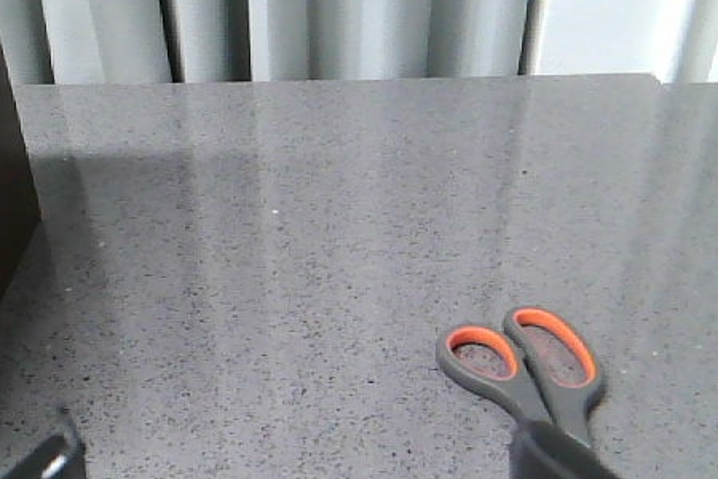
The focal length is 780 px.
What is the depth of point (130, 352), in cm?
42.0
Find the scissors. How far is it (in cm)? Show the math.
Position in the image: (533, 396)
Edges: (443, 333), (604, 392)
Apparent size = √((604 − 443)² + (392 − 333)²) = 171 px
Physical size ≈ 8.2 cm
Distance from the camera = focal length × physical size ÷ apparent size = 780 × 8.2 ÷ 171 = 37.4 cm
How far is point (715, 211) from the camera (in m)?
0.531
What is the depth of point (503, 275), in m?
0.473
